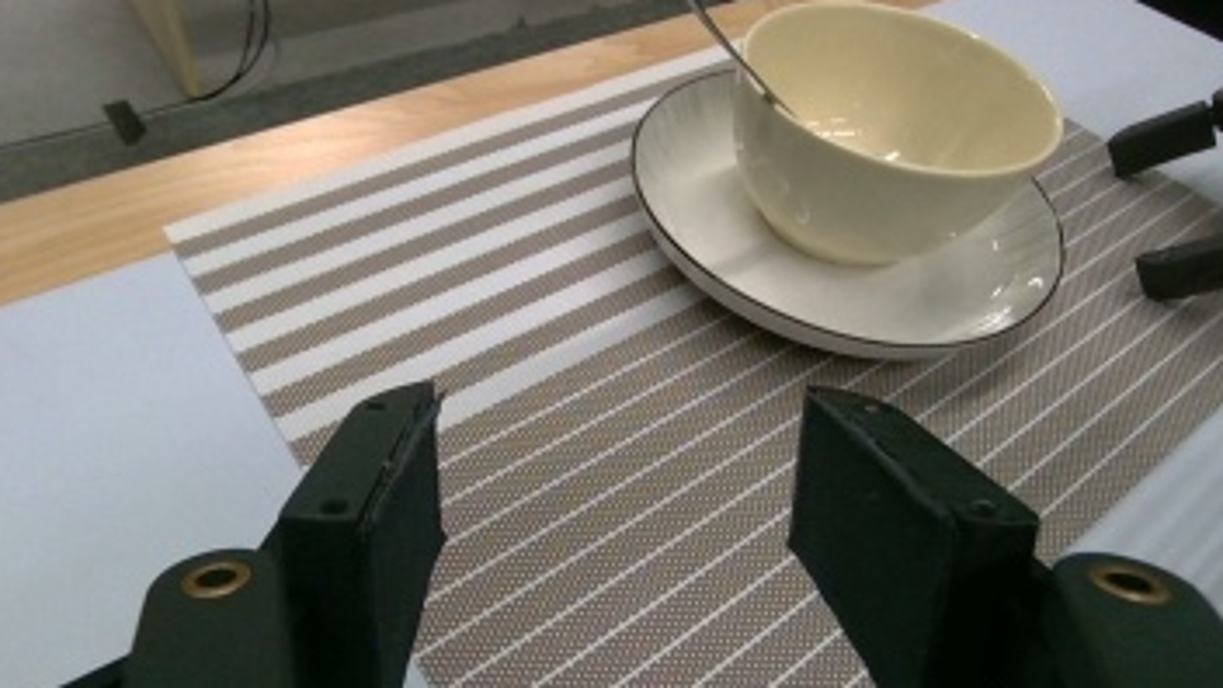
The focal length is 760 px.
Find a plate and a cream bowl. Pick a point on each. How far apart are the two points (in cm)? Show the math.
Plate: at (939, 304), depth ≈ 30.7 cm
Cream bowl: at (922, 133), depth ≈ 33.0 cm
Difference across the image ≈ 7.8 cm
Depth difference = 33.0 − 30.7 = 2.3 cm
Total distance = √(difference across the image² + depth difference²) = √(7.8² + 2.3²) = 8.1 cm
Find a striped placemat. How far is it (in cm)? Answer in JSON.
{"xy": [641, 668], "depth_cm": 21.7}
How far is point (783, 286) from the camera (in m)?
0.304
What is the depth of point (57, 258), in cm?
31.6
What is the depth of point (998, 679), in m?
0.075
